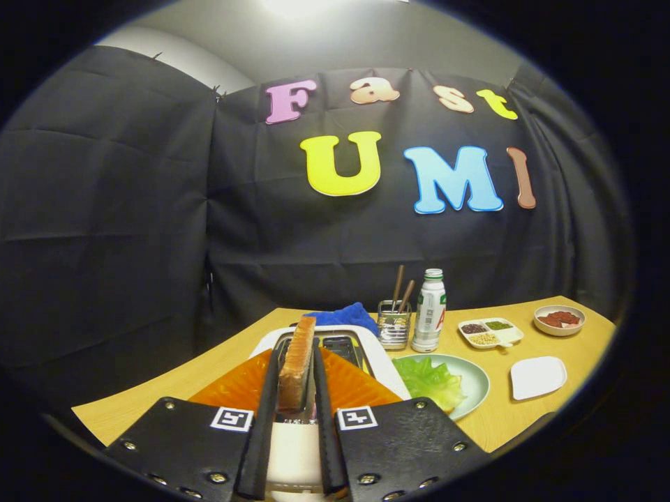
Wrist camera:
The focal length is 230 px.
Find the depth of the blue cloth at 346,317.
(A) 518 mm
(B) 317 mm
-> A
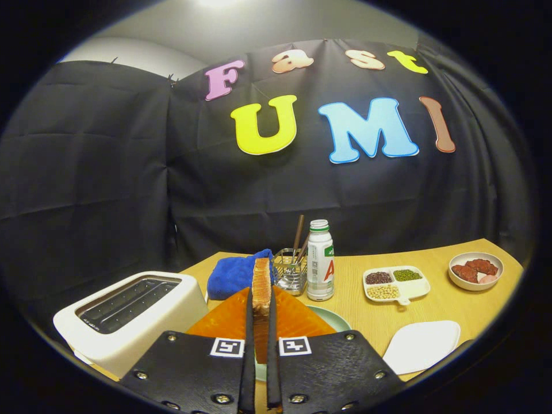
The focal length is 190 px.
Find the depth of the pale green plate at 336,319.
(A) 149 mm
(B) 252 mm
-> B
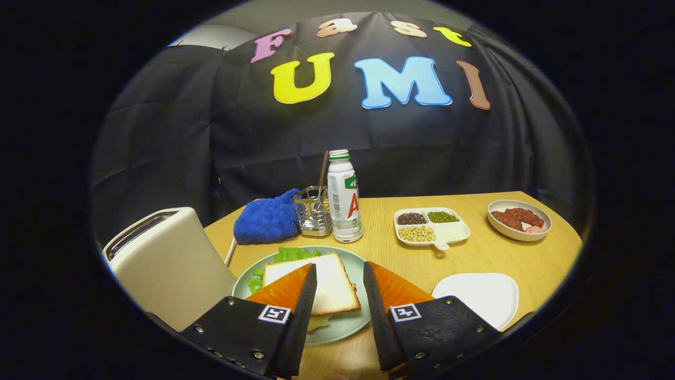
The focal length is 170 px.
Find the depth of the plate at 348,325.
(A) 46 mm
(B) 140 mm
(C) 27 mm
(D) 80 mm
-> B
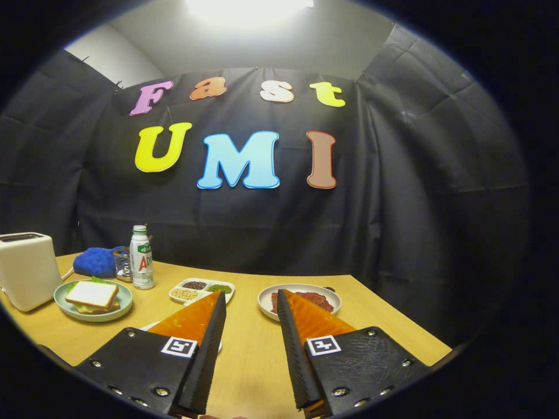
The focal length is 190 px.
Find the depth of the pale green plate at 125,305.
(A) 249 mm
(B) 548 mm
-> A
